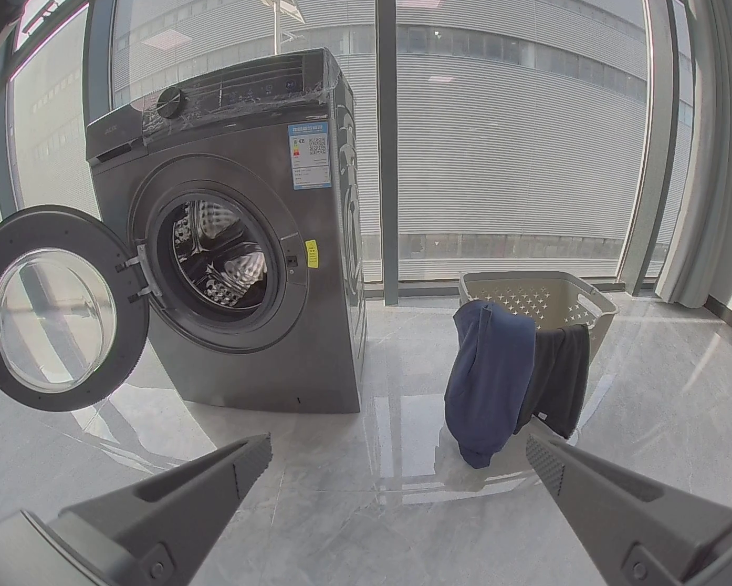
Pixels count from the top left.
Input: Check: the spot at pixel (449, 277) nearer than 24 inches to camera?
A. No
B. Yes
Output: A. No
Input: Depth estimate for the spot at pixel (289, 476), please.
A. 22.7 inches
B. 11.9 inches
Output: A. 22.7 inches
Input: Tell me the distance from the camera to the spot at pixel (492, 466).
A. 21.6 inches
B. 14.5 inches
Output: A. 21.6 inches
